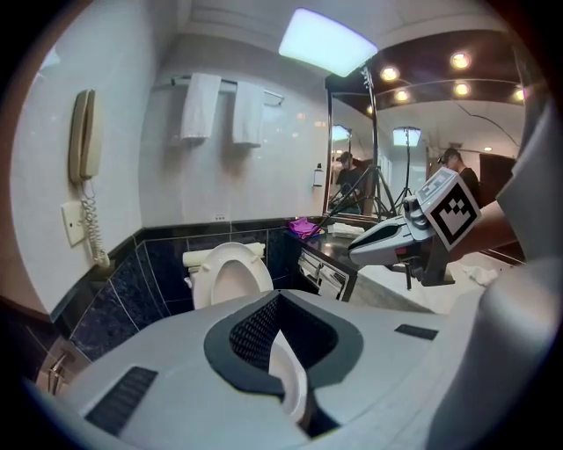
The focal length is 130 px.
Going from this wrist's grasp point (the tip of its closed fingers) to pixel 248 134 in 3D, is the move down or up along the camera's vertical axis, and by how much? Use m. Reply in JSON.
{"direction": "up", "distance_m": 0.470}

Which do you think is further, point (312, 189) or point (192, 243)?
point (312, 189)

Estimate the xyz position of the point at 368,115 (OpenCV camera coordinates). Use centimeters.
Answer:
(95.2, -115.7, 102.5)

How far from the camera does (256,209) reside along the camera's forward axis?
75.6 cm

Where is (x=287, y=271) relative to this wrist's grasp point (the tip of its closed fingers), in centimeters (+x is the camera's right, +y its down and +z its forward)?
(5.6, 31.5, 88.3)

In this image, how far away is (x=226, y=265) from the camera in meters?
0.53

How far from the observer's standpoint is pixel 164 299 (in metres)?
0.59

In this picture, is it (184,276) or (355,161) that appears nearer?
(184,276)

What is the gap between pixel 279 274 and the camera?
3.150 feet

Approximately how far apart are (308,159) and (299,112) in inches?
12.91

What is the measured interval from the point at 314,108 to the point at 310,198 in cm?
67.6

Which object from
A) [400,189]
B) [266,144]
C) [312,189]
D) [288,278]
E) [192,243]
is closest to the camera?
[192,243]

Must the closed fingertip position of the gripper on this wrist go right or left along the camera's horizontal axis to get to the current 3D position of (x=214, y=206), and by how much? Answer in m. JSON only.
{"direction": "left", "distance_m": 0.338}

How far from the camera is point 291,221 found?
0.89 metres

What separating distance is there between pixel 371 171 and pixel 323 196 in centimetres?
48.5

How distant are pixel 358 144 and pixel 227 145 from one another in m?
1.19

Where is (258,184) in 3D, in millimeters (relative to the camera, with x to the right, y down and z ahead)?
(-116, -223, 725)

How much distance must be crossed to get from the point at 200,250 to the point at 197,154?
0.48 metres

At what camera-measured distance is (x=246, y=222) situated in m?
0.74

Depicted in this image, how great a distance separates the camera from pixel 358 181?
558 mm

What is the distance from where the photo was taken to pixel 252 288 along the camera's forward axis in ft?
1.96

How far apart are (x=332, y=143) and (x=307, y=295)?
1133 millimetres

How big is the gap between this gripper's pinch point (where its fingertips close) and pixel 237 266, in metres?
0.51

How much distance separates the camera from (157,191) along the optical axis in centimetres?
48.6

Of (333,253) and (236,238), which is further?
(236,238)

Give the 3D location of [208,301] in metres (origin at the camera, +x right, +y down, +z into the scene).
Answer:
(-0.307, 0.337, 0.491)

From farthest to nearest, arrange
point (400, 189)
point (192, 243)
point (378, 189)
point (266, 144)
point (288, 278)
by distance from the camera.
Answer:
point (400, 189)
point (288, 278)
point (266, 144)
point (192, 243)
point (378, 189)
